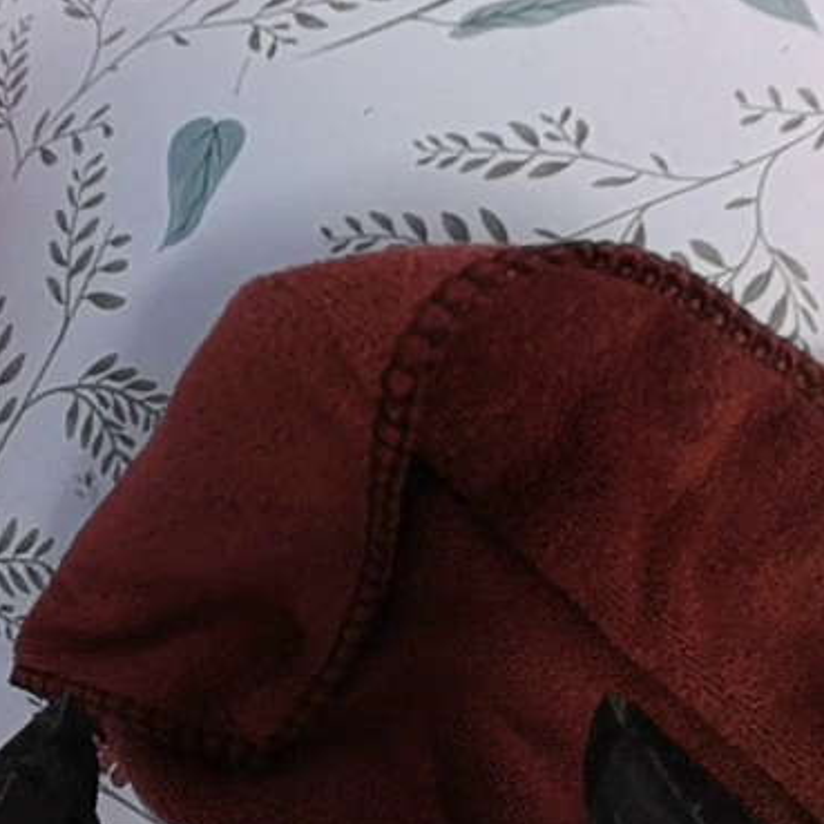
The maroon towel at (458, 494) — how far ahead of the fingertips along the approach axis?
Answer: 39 mm
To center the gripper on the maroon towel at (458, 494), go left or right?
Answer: right
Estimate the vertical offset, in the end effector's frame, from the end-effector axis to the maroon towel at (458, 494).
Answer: 14 mm up
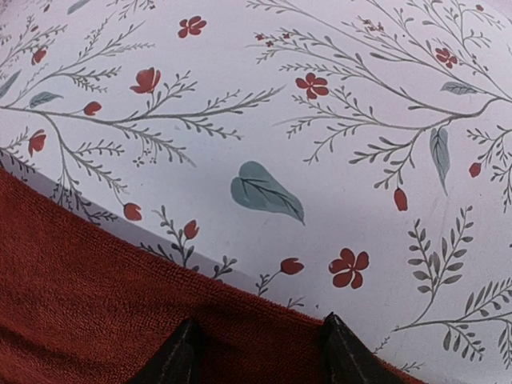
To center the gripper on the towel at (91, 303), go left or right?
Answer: left
